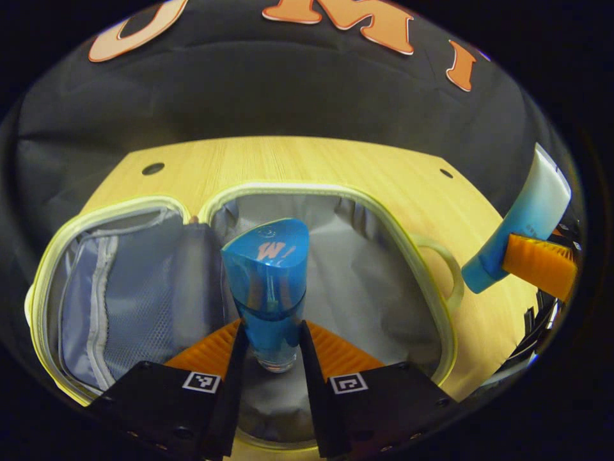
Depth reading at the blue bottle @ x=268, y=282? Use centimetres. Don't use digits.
eight centimetres
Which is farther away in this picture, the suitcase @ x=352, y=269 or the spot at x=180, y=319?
the suitcase @ x=352, y=269
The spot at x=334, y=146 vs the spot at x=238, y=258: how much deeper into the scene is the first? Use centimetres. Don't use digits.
forty-four centimetres
